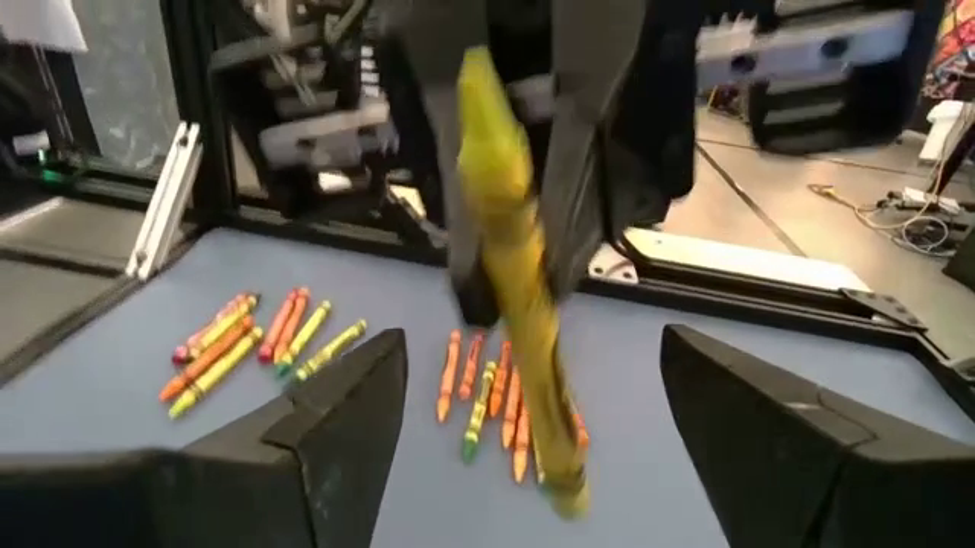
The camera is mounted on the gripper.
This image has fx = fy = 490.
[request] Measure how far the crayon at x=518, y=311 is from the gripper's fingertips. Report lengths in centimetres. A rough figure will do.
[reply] 3cm
